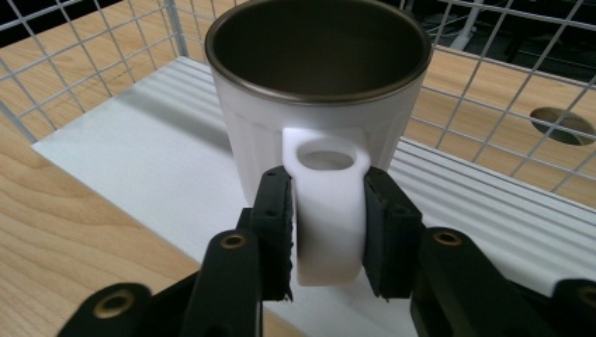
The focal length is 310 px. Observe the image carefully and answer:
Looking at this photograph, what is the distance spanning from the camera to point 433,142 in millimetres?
245

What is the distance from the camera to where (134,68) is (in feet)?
1.048

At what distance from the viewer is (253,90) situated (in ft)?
0.262

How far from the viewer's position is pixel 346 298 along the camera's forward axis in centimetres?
15.2

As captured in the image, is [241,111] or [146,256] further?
[146,256]

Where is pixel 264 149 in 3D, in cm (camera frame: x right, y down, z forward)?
(-1.0, -0.6, 9.7)

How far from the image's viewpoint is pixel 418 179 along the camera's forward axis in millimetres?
203

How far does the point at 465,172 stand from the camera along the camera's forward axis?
8.13 inches

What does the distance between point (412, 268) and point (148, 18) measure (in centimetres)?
45.0

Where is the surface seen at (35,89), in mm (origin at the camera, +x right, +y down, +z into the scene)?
(-256, -77, 296)

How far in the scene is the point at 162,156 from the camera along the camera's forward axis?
215mm

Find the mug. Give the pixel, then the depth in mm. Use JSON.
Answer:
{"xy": [319, 106], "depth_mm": 78}

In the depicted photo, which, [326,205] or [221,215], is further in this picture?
[221,215]

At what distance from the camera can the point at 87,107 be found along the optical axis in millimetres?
276

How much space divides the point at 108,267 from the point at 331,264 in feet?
0.521

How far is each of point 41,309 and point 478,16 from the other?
222.0 centimetres

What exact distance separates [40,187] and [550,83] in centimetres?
45.7

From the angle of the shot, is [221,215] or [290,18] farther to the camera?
[221,215]
